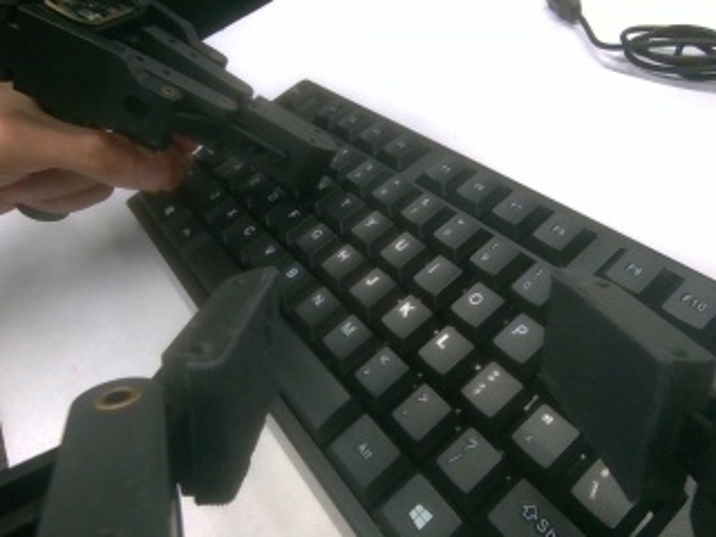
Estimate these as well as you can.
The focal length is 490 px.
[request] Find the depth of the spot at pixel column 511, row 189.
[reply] 19.1 cm
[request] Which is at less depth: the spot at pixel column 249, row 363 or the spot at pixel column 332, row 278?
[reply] the spot at pixel column 249, row 363
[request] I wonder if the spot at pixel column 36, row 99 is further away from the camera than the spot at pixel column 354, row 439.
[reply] yes
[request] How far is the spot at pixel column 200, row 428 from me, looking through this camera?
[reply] 6.8 cm
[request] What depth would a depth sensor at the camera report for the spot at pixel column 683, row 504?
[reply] 9.2 cm
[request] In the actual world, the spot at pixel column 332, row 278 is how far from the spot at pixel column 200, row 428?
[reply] 12.1 cm
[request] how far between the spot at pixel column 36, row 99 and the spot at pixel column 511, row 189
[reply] 18.0 cm
